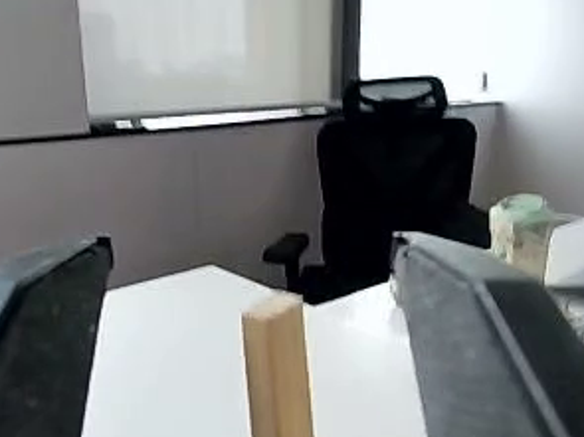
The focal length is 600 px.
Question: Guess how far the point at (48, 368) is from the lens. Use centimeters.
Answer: 7.5 cm.

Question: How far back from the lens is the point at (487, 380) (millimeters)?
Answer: 68 mm.

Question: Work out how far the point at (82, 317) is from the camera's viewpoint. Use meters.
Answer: 0.088 m.

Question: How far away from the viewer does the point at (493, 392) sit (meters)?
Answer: 0.067 m.

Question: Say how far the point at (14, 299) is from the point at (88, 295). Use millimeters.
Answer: 20 mm.

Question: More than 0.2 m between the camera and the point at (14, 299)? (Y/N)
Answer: N.

